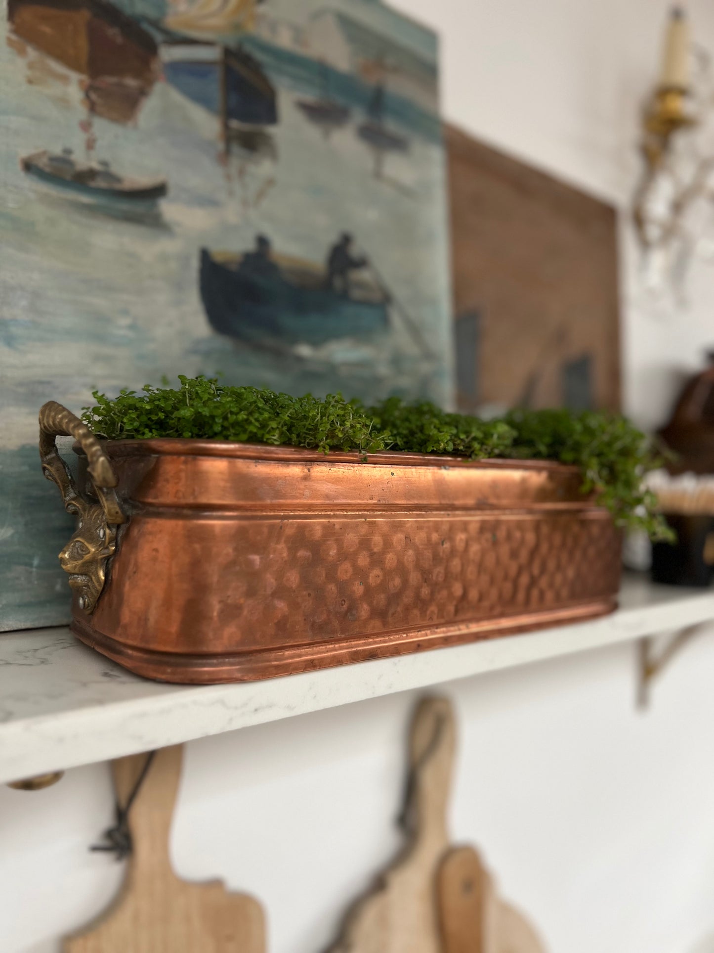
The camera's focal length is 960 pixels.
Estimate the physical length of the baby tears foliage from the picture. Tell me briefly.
around 0.337m
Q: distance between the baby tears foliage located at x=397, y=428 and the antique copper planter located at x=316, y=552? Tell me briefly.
About 0.115m apart.
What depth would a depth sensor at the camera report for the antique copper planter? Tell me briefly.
Somewhere near 0.519m.
